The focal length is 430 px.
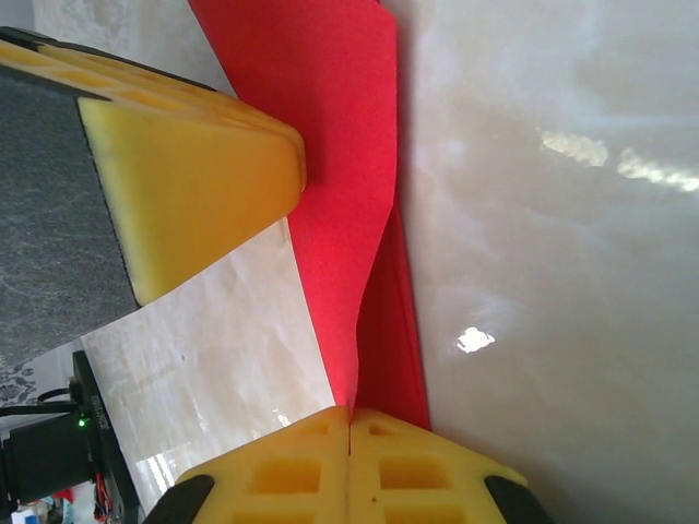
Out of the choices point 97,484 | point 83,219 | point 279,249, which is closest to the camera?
point 83,219

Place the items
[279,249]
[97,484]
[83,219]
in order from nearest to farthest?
[83,219] < [279,249] < [97,484]

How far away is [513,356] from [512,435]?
0.52 inches

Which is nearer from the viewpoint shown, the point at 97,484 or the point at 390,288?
the point at 390,288

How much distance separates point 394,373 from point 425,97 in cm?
5.2

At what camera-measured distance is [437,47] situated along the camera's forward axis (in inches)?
2.80

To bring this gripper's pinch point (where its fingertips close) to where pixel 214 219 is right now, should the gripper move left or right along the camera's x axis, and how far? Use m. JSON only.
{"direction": "left", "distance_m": 0.025}

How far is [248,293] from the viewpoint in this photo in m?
0.13

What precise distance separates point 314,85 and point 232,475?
0.249 ft

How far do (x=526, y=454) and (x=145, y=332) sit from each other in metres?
0.21

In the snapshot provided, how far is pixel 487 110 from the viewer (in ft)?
0.22

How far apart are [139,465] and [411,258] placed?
11.39 inches

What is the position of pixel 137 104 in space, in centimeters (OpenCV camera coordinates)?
(-3.5, -2.6, 6.9)

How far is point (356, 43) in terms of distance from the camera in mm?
81

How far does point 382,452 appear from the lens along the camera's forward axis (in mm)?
71

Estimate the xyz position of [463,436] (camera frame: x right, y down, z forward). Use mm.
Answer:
(20, 30, 76)

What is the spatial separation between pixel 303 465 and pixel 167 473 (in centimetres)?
20.4

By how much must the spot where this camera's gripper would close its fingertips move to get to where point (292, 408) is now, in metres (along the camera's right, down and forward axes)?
(-0.017, 0.005, 0.028)

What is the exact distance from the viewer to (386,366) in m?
0.09

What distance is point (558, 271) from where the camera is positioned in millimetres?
60

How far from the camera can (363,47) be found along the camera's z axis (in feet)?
0.26

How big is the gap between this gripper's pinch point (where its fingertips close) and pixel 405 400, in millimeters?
17

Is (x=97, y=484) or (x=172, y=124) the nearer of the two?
(x=172, y=124)

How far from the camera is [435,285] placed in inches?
3.05

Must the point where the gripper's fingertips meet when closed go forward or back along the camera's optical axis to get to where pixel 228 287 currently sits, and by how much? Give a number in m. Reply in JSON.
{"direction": "forward", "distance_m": 0.052}

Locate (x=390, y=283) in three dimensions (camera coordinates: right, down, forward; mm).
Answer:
(8, 3, 83)
